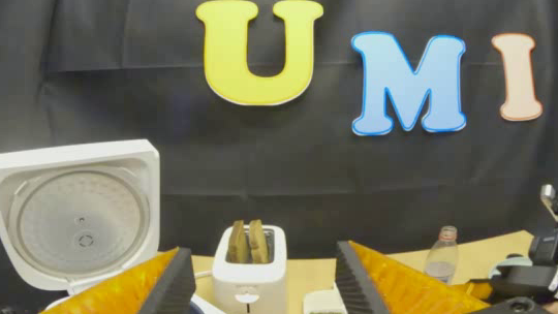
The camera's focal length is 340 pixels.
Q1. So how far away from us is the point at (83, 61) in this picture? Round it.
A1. About 35 inches.

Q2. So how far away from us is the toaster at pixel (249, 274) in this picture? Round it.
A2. About 23 inches.

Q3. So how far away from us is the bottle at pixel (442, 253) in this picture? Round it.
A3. About 23 inches.

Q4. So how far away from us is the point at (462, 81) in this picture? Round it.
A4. About 36 inches.

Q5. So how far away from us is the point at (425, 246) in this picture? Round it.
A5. About 41 inches.

